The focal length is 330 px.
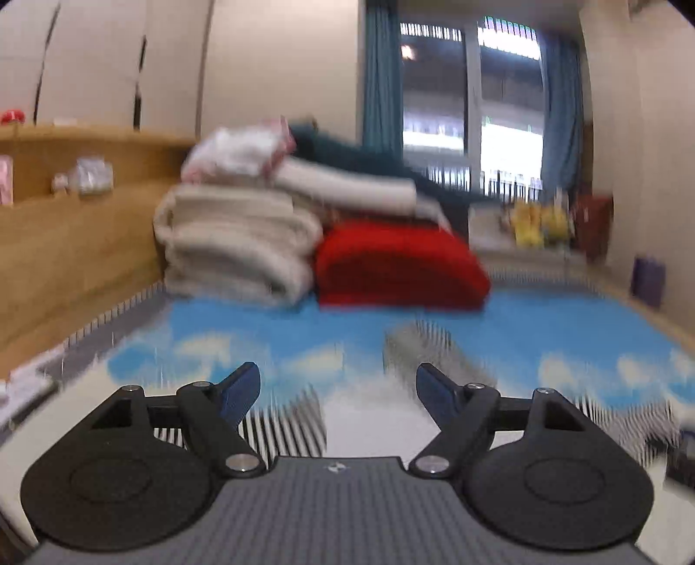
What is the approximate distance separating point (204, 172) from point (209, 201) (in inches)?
4.28

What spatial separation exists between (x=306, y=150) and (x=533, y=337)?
3.322 ft

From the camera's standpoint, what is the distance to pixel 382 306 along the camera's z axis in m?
1.068

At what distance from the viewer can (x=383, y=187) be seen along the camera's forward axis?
1.062 m

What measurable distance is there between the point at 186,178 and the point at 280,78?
71.5 centimetres

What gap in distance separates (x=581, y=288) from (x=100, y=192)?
2064 millimetres

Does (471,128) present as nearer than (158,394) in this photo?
No

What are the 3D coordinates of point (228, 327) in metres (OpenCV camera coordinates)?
(-0.321, 0.105, 0.889)

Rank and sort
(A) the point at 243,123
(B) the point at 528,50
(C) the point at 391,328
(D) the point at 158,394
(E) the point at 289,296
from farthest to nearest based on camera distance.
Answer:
(B) the point at 528,50 > (A) the point at 243,123 > (E) the point at 289,296 > (C) the point at 391,328 > (D) the point at 158,394

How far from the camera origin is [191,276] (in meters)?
1.075

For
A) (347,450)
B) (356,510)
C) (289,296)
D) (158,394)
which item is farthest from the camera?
(289,296)

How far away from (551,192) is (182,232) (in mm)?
2139

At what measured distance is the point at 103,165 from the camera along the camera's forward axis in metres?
0.762

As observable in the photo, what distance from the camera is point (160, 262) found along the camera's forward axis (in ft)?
3.696

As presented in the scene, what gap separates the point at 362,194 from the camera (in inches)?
41.63

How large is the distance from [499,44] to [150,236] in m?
2.677

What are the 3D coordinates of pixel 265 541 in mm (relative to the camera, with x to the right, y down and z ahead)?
(-12, 40, 39)

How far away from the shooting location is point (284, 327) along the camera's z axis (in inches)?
35.85

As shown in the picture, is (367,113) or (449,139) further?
(449,139)

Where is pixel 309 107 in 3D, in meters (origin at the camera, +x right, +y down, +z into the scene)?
(-0.150, -0.863, 1.349)

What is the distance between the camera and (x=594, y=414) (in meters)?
0.512

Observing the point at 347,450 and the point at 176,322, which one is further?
the point at 176,322

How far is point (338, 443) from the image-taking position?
49.6 cm
